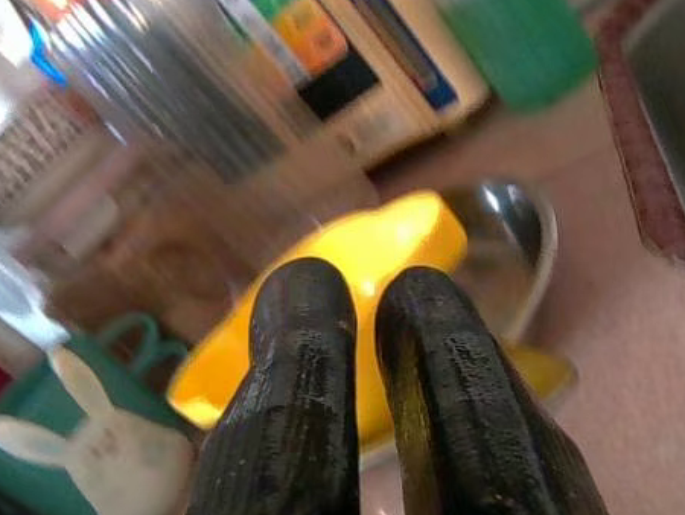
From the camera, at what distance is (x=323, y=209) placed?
1.179 ft

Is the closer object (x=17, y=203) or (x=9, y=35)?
(x=17, y=203)

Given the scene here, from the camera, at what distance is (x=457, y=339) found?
0.249ft

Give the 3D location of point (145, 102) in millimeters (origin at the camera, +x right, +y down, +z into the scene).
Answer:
(-107, -84, 328)

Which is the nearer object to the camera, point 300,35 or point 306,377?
point 306,377

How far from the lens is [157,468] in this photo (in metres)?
0.29

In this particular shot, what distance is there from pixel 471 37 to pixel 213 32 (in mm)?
143

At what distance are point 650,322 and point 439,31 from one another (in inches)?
8.62

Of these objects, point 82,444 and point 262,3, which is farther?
point 262,3

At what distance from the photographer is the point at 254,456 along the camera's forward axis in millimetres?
60

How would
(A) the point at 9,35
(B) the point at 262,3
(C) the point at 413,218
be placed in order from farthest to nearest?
(A) the point at 9,35 > (B) the point at 262,3 > (C) the point at 413,218

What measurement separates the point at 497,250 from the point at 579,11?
0.25m

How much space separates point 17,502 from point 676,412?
280 millimetres

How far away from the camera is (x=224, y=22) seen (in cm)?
34.4

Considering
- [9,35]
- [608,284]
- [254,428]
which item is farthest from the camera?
[9,35]

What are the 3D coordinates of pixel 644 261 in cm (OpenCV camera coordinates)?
(10.5, 0.1, 21.5)

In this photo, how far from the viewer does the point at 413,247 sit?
235mm

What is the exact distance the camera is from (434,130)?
393 millimetres

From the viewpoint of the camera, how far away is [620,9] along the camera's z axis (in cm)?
39.3

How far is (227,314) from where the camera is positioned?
14.14 inches

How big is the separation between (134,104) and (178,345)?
0.441 ft

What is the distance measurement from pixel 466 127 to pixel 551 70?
0.07 m

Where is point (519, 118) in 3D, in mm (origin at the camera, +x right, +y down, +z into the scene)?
(104, -82, 361)
